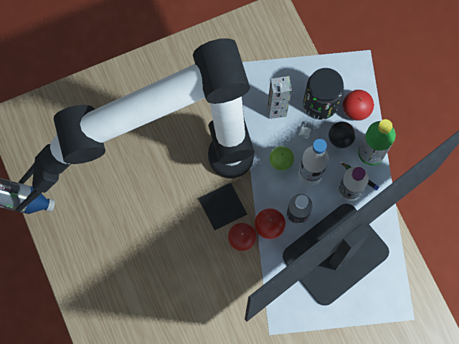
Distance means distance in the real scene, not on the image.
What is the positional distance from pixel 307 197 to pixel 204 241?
27.6cm

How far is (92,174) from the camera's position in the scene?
215.2cm

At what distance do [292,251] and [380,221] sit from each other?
0.23 metres

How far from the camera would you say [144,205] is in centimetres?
213.1

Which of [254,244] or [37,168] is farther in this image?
[254,244]

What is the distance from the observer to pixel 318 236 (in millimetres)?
2099

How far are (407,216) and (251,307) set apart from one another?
1.31 m

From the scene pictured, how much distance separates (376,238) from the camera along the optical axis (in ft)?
6.88

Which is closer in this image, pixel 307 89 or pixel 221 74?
pixel 221 74

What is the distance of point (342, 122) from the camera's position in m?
2.13

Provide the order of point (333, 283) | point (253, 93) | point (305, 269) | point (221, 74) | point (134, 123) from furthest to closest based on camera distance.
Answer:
point (253, 93)
point (333, 283)
point (305, 269)
point (134, 123)
point (221, 74)

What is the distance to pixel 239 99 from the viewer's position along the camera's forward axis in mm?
1733

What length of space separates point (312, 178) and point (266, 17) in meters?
0.47

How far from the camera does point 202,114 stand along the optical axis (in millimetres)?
2198

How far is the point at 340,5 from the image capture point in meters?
3.11

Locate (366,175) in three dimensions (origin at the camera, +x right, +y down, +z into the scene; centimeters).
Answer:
(32.3, 0.9, 204.0)

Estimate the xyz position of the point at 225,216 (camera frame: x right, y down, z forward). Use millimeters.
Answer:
(-10, 108, 2118)
